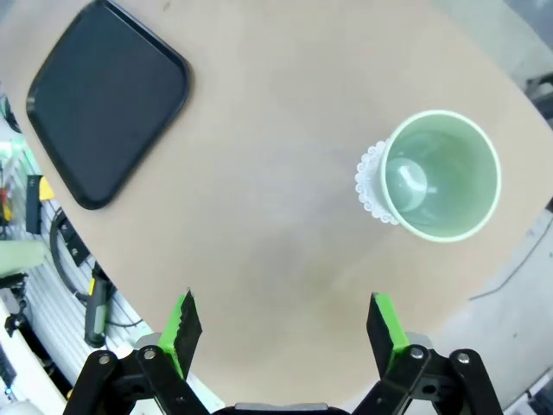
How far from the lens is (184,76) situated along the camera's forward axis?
36.9 cm

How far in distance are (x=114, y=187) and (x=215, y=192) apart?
15.9 centimetres

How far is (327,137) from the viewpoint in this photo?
0.350m

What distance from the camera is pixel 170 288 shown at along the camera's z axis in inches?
15.79

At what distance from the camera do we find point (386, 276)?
348 mm

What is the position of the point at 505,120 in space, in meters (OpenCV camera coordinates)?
(0.282, -0.122, 0.305)

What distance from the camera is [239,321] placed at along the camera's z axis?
0.386 m

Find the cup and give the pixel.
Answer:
(441, 177)

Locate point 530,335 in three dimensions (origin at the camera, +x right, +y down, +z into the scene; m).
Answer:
(1.169, 0.540, 1.043)

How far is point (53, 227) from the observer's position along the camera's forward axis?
1.995ft

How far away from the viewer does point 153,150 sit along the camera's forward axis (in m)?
0.392

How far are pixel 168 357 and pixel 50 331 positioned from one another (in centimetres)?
84.8

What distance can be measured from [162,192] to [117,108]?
151 millimetres

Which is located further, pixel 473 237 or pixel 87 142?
pixel 87 142

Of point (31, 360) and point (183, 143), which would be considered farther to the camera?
point (31, 360)

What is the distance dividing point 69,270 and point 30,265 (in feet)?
0.385

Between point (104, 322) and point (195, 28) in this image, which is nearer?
point (195, 28)

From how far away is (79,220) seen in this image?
426 mm
